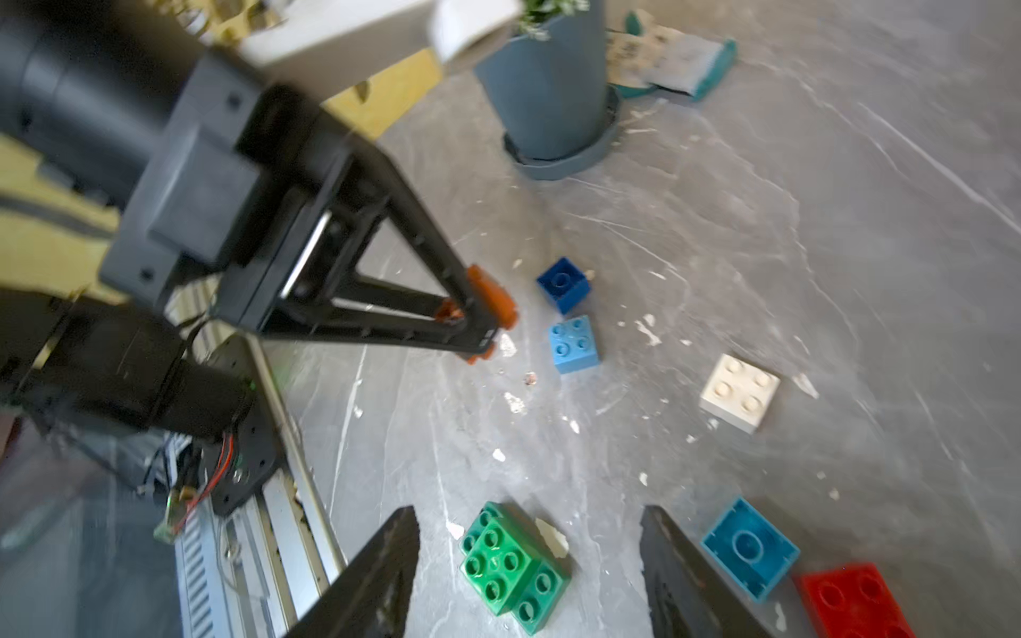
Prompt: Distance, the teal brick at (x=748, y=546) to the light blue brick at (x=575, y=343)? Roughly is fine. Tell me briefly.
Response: ~6 in

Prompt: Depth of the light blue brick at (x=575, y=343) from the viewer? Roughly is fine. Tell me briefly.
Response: About 10 in.

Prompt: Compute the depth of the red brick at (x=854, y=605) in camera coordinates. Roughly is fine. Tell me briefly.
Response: 6 in or so.

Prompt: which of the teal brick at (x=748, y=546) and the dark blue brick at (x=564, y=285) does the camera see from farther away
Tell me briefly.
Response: Farther: the dark blue brick

